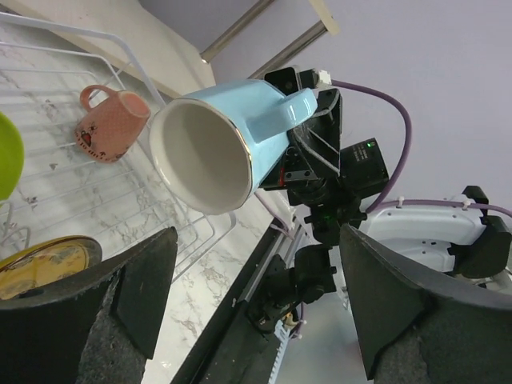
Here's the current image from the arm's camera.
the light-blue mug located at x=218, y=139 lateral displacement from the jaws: left: 3 cm
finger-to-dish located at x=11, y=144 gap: 25 cm
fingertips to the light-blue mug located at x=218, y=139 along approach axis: 8 cm
